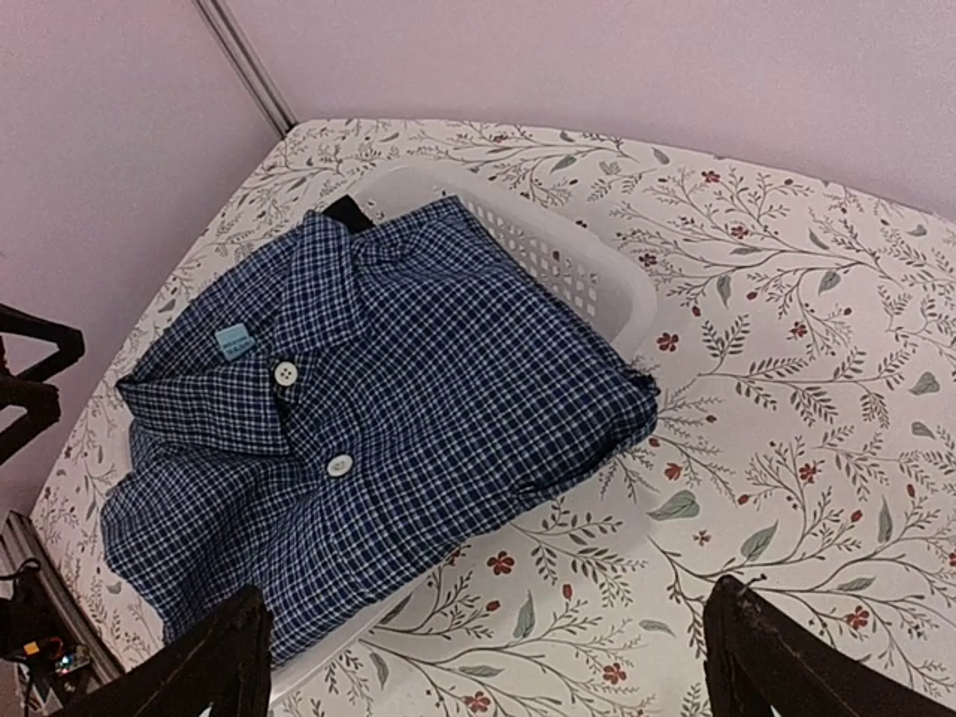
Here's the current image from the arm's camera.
Which side of the image would the cloth located at <450, 399> move toward on its way to the white button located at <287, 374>, the left or the right?
left
So, are my fingers currently right of the small pale blue tag? (yes/no)
yes
